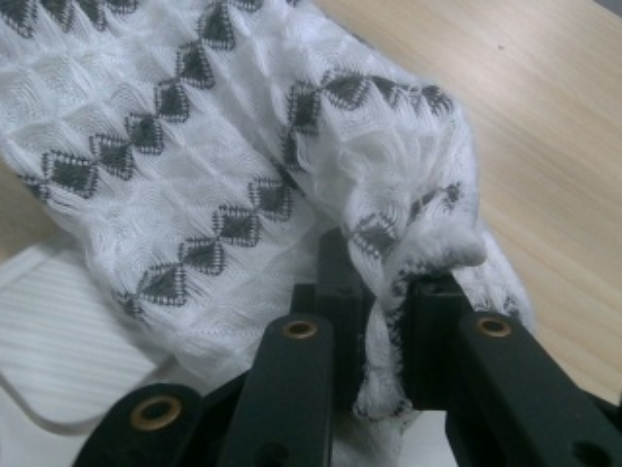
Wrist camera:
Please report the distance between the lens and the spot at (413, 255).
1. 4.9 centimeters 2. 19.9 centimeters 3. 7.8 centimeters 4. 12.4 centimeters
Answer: 3.
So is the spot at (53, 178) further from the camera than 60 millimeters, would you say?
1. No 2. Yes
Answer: 2.
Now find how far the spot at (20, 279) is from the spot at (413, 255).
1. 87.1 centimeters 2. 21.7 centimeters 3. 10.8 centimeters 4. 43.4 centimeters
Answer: 3.
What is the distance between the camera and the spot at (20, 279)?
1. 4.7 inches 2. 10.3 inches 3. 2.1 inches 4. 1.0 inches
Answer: 1.
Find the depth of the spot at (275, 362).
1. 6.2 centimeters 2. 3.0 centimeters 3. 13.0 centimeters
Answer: 1.
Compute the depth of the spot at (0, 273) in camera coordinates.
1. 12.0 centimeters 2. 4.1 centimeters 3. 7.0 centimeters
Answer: 1.
